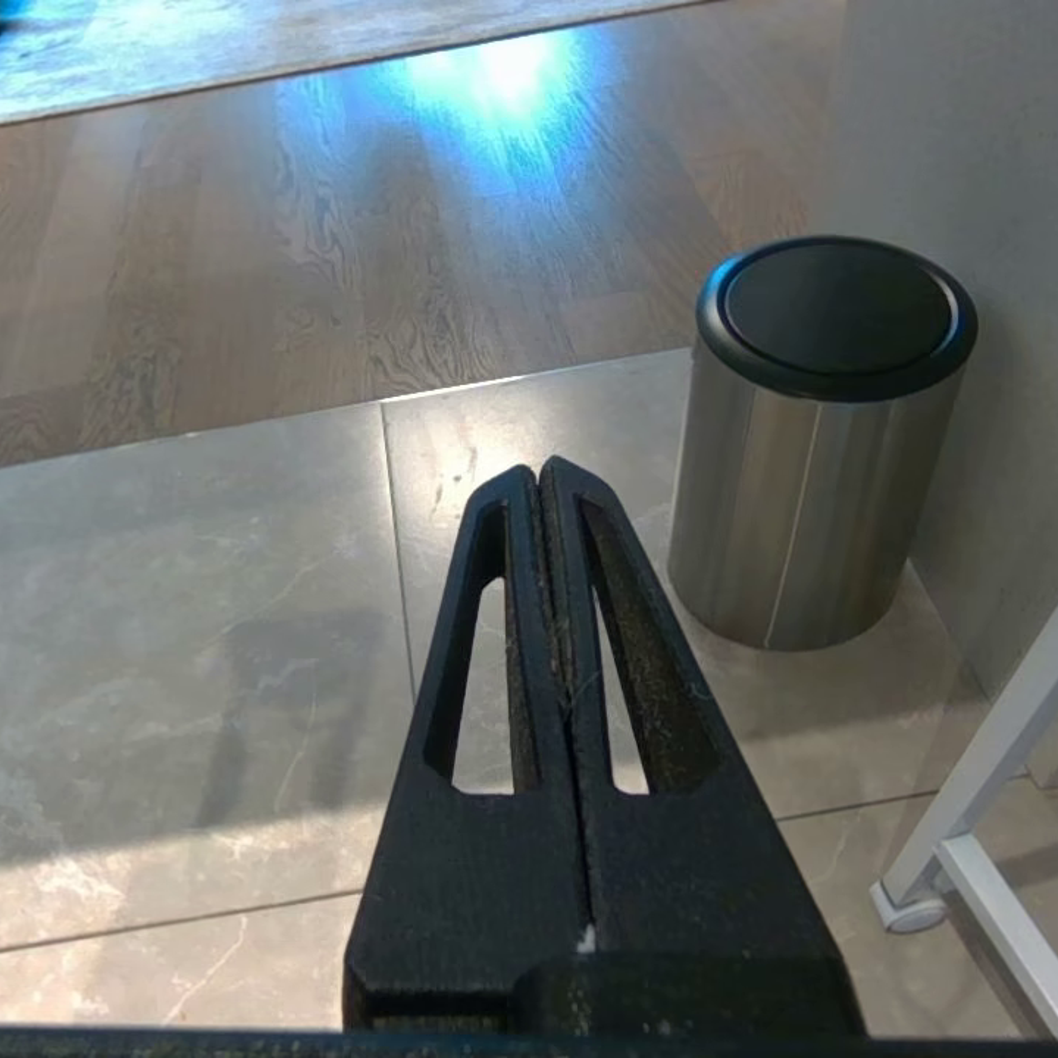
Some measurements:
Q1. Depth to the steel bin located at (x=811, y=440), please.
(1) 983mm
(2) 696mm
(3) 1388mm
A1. (2)

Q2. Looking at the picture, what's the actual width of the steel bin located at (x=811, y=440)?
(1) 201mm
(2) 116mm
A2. (1)

